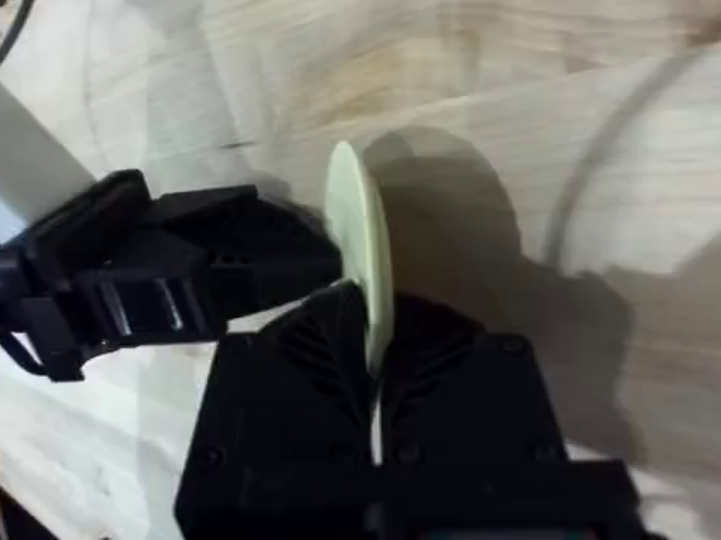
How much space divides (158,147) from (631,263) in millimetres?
290

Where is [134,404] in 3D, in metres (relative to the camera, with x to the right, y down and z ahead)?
(-0.193, 0.115, 0.474)

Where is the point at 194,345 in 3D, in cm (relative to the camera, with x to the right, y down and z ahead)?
(-11.5, 5.2, 38.3)

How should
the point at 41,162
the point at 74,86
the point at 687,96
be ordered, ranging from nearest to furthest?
the point at 687,96 → the point at 41,162 → the point at 74,86

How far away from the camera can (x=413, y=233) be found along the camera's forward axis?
9.20 inches

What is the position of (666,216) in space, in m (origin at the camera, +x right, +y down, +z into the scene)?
(0.094, -0.017, 0.168)

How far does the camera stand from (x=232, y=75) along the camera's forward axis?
0.948ft

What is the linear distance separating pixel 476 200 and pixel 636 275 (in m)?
0.062

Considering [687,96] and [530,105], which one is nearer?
[687,96]

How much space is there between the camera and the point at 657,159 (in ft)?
0.544

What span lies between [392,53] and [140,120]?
0.696ft

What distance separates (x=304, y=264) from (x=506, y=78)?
0.109 meters

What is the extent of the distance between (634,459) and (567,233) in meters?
0.084

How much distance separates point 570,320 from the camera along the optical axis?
19.7 cm

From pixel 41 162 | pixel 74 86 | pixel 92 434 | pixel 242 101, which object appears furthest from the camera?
pixel 92 434

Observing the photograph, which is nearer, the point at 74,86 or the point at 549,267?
the point at 549,267

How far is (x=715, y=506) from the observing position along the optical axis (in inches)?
7.08

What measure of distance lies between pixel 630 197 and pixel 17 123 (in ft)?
0.824

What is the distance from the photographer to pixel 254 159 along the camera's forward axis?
293mm

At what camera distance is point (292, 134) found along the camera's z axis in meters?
0.269

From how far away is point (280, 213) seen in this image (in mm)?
264

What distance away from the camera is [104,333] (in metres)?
0.234

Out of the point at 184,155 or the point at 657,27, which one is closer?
the point at 657,27
